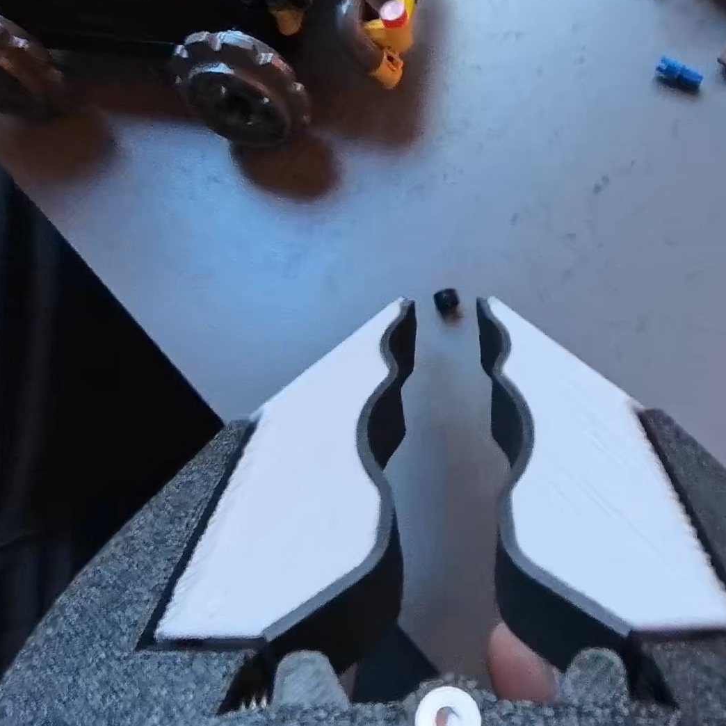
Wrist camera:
**How far away from the viewer does point (x=702, y=83) sit, in centimetres? Roughly is fine.**
About 17 cm.

**How far from the camera would you say point (x=537, y=627) is, in centimetres? Roughly is fine.**
About 7 cm.

**point (x=701, y=649) vs point (x=414, y=166), which is further away**
Point (x=414, y=166).

